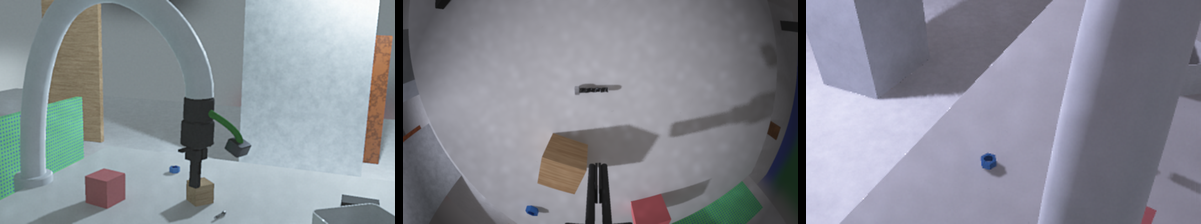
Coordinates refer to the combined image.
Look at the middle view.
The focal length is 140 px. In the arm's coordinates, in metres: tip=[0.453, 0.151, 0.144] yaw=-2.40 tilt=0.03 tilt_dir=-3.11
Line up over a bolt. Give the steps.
Bolt: pixel (589, 90)
Going straight down, the gripper lands at: (596, 141)
Error right in the picture ≈ -0.006 m
Error up in the picture ≈ 0.066 m
Picture right, in the arm's axes = (cos(yaw), sin(yaw)) = (cos(-2.40), sin(-2.40)) = (-0.737, -0.675)
Picture up, in the arm's axes = (-sin(yaw), cos(yaw)) = (0.675, -0.737)
Move = error right * picture right + error up * picture up = -0.006 * (-0.737, -0.675) + 0.066 * (0.675, -0.737) = (0.049, -0.045) m
New position = tip + move = (0.453, 0.151) + (0.049, -0.045) = (0.502, 0.106) m
Length of the move = sqrt(0.049^2 + (-0.045)^2) = 0.067 m
Lined up before the move (within 0.02 m)? 0.067 >= 0.02, so no
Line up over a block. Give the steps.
Block: pixel (650, 211)
Going straight down, the gripper lands at: (596, 141)
Error right in the picture ≈ 0.093 m
Error up in the picture ≈ -0.141 m
Picture right, in the arm's axes = (cos(yaw), sin(yaw)) = (cos(-2.40), sin(-2.40)) = (-0.737, -0.675)
Picture up, in the arm's axes = (-sin(yaw), cos(yaw)) = (0.675, -0.737)
Move = error right * picture right + error up * picture up = 0.093 * (-0.737, -0.675) + (-0.141) * (0.675, -0.737) = (-0.164, 0.041) m
New position = tip + move = (0.453, 0.151) + (-0.164, 0.041) = (0.289, 0.192) m
Length of the move = sqrt((-0.164)^2 + 0.041^2) = 0.169 m
Lined up before the move (within 0.02 m)? 0.169 >= 0.02, so no
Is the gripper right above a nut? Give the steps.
Nut: pixel (532, 209)
Going straight down, the gripper lands at: (596, 141)
Error right in the picture ≈ -0.139 m
Error up in the picture ≈ -0.177 m
Picture right, in the arm's axes = (cos(yaw), sin(yaw)) = (cos(-2.40), sin(-2.40)) = (-0.737, -0.675)
Picture up, in the arm's axes = (-sin(yaw), cos(yaw)) = (0.675, -0.737)
Move = error right * picture right + error up * picture up = -0.139 * (-0.737, -0.675) + (-0.177) * (0.675, -0.737) = (-0.017, 0.224) m
New position = tip + move = (0.453, 0.151) + (-0.017, 0.224) = (0.436, 0.375) m
Length of the move = sqrt((-0.017)^2 + 0.224^2) = 0.225 m
Lined up (within 0.02 m)? 0.225 >= 0.02, so no
